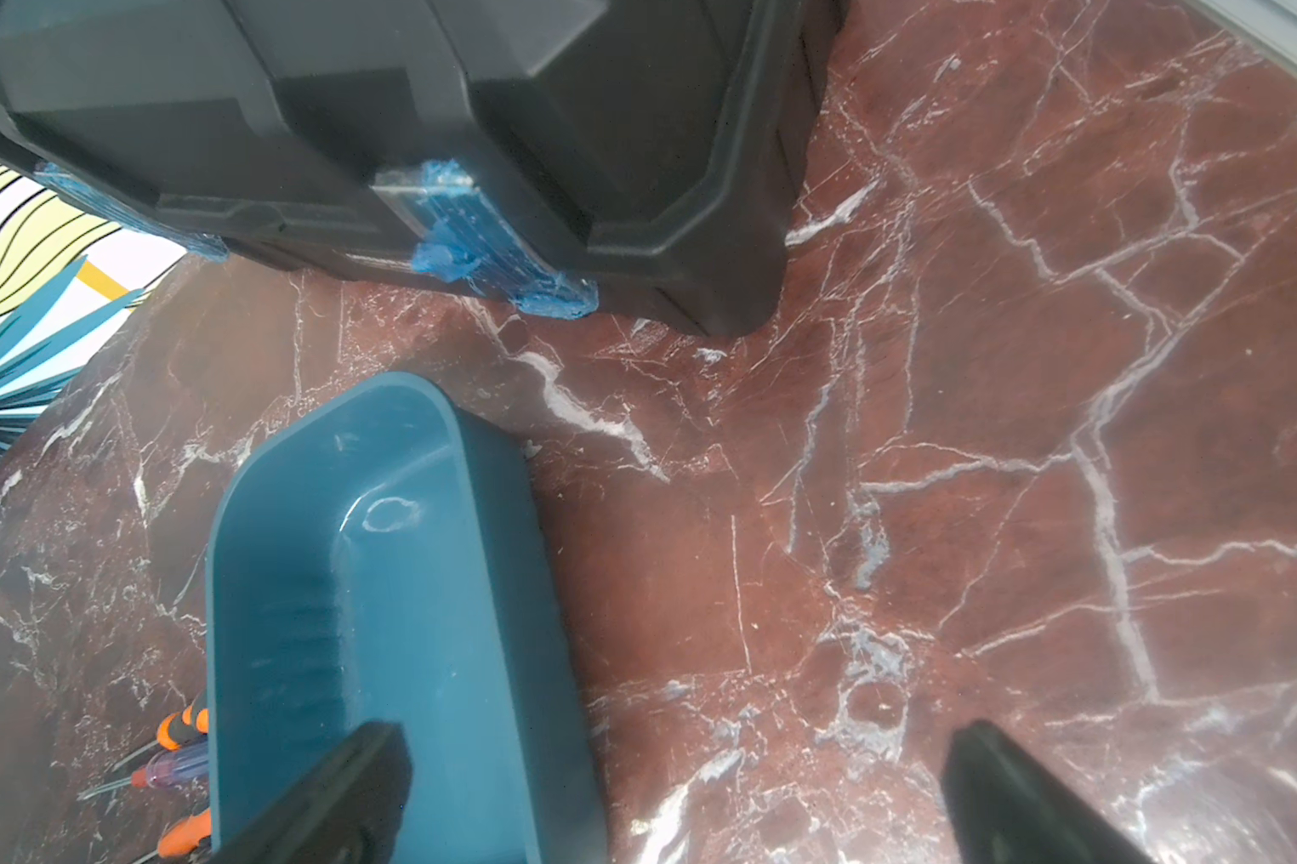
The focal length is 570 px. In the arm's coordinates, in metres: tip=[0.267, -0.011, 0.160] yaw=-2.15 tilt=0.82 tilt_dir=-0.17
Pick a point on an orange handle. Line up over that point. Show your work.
Orange handle: at (178, 843)
Where the gripper would land: (824, 663)
Error right in the picture ≈ -0.366 m
Error up in the picture ≈ -0.106 m
Picture right, in the arm's axes = (cos(yaw), sin(yaw)) = (cos(-2.15), sin(-2.15)) = (-0.547, -0.837)
Picture up, in the arm's axes = (-sin(yaw), cos(yaw)) = (0.837, -0.547)
Move = error right * picture right + error up * picture up = -0.366 * (-0.547, -0.837) + (-0.106) * (0.837, -0.547) = (0.111, 0.364) m
Goal = tip + move = (0.267, -0.011) + (0.111, 0.364) = (0.378, 0.353) m
Distance to move = sqrt(0.111^2 + 0.364^2) = 0.381 m
Lined up to begin with (within 0.02 m)? 0.381 >= 0.02, so no
